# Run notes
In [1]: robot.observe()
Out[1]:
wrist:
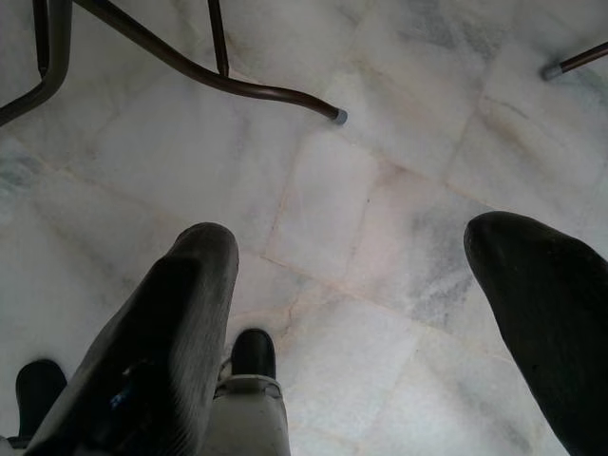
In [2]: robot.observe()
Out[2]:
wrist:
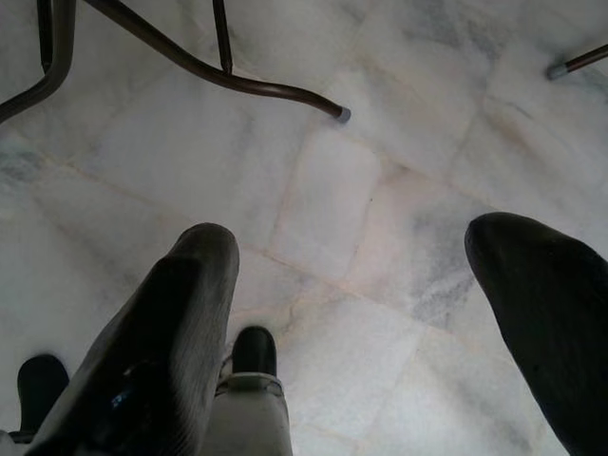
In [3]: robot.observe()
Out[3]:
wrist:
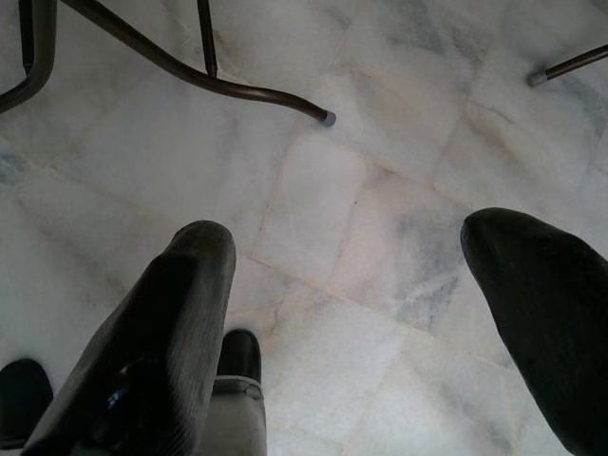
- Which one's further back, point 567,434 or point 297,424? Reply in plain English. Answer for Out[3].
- Probably point 297,424.
